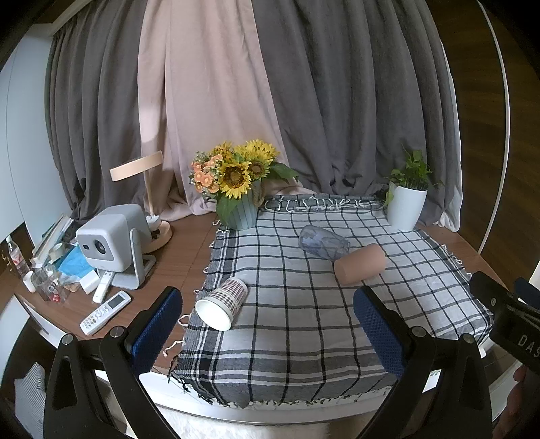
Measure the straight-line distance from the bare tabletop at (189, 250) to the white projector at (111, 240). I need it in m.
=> approximately 0.261m
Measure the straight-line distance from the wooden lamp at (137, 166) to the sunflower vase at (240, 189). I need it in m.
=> approximately 0.295m
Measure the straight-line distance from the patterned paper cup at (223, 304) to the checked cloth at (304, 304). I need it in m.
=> approximately 0.164m
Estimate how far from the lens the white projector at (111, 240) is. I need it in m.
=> approximately 0.356m
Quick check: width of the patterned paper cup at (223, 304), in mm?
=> approximately 63mm
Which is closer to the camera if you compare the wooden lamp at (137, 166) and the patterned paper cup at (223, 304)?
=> the patterned paper cup
